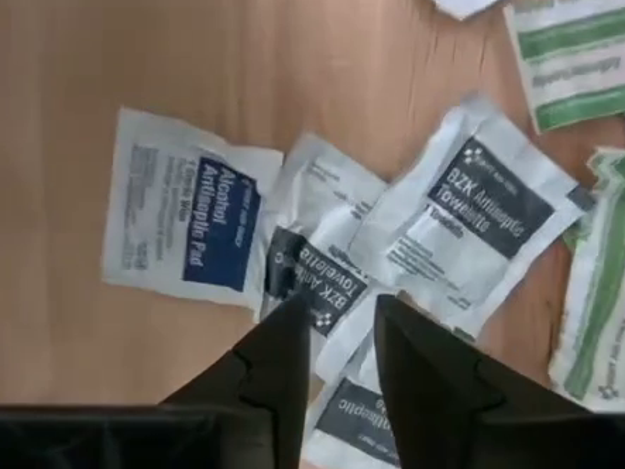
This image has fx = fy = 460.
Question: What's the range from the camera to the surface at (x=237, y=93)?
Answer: ~12.4 cm.

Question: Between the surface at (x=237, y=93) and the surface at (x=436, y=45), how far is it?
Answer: ~5.6 cm.

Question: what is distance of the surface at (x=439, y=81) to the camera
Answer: ~12.7 cm.

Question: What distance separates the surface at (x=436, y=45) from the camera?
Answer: ~12.5 cm.

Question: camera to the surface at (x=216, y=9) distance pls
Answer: ~12.0 cm.

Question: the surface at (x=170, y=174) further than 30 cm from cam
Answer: No.

